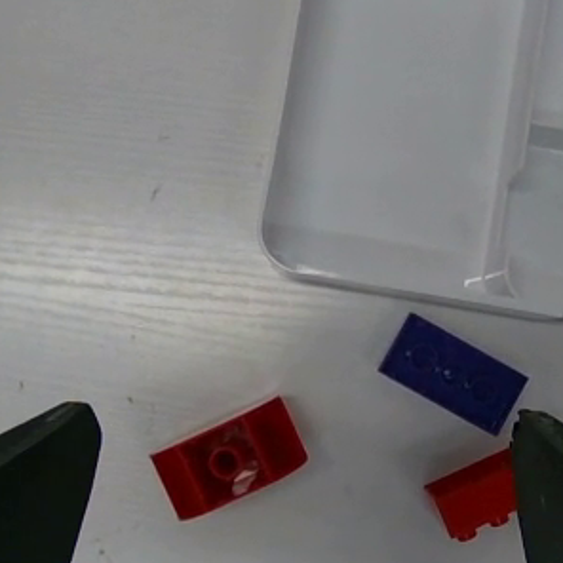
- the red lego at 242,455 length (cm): 6.2
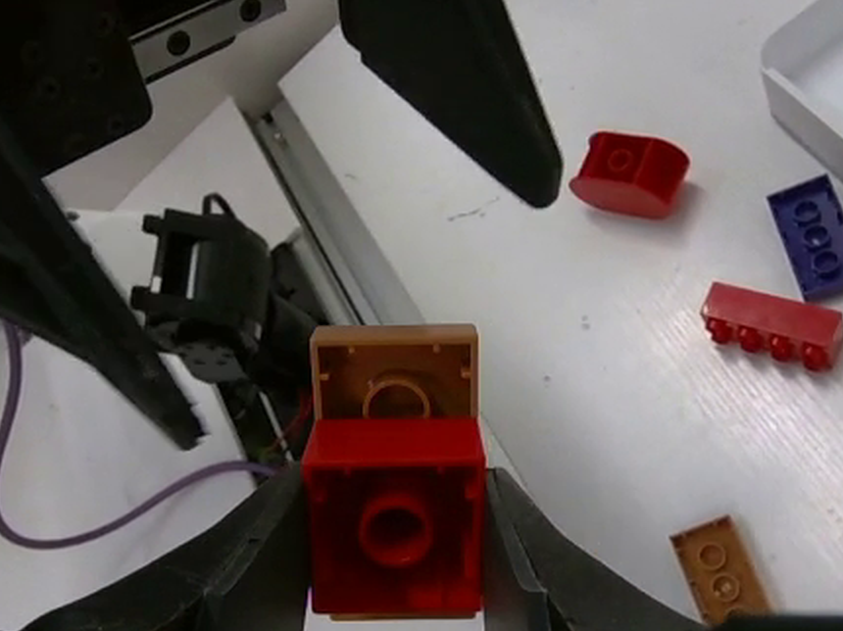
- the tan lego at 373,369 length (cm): 3.2
